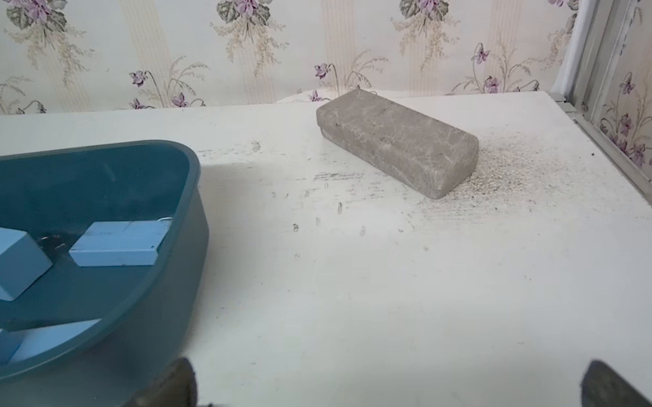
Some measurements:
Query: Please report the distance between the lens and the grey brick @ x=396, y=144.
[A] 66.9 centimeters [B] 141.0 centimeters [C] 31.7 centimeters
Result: [C]
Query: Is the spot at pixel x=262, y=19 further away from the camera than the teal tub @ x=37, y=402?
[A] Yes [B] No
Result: [A]
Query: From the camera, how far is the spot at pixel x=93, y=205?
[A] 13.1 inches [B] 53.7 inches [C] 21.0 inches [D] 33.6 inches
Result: [A]
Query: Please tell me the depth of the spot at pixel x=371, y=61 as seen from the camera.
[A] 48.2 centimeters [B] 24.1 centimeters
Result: [A]
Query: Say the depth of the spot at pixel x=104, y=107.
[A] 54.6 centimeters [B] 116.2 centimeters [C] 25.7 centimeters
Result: [A]
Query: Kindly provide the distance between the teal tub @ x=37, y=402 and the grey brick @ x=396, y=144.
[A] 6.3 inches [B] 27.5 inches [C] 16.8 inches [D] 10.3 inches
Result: [D]
